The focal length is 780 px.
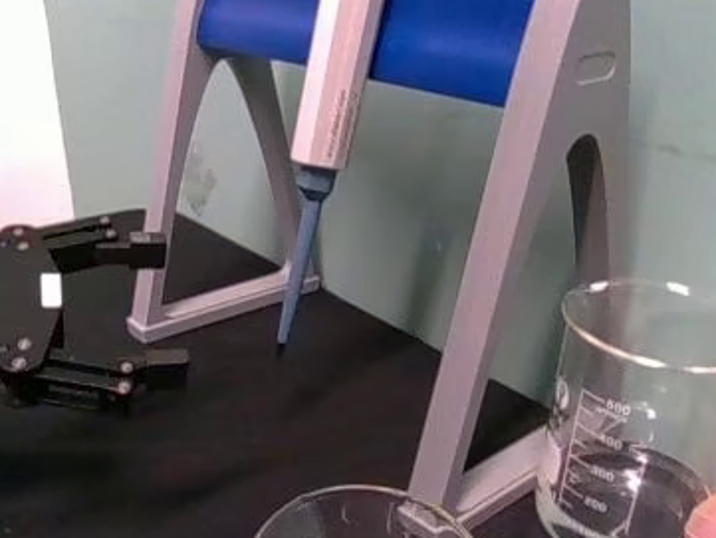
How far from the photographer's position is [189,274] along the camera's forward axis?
684mm

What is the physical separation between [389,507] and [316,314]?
463 millimetres

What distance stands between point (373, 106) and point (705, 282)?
265 millimetres

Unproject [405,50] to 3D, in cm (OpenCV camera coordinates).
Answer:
(2.2, -10.4, 38.8)

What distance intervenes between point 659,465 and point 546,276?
0.17 meters

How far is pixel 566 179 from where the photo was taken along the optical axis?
17.88 inches

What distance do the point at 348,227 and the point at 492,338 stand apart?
0.29 metres

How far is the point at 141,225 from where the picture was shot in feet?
2.59

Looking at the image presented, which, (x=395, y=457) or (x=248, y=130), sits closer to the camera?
(x=395, y=457)

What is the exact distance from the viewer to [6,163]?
1015 millimetres

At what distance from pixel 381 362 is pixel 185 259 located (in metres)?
0.25

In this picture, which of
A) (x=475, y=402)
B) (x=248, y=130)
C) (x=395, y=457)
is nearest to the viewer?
(x=475, y=402)

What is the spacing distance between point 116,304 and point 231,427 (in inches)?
7.98

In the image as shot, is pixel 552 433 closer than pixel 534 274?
Yes

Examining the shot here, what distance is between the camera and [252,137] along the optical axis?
0.70 metres

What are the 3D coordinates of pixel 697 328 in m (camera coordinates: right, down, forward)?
(0.165, 0.029, 0.385)

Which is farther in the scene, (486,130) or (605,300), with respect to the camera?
(486,130)

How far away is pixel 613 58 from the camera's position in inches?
13.54

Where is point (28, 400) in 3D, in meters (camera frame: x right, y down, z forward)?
(-0.138, 0.055, 0.317)

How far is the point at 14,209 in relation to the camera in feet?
3.41

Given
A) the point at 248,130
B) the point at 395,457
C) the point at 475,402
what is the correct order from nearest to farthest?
the point at 475,402 < the point at 395,457 < the point at 248,130

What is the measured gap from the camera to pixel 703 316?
0.38 metres

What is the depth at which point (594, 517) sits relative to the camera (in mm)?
360
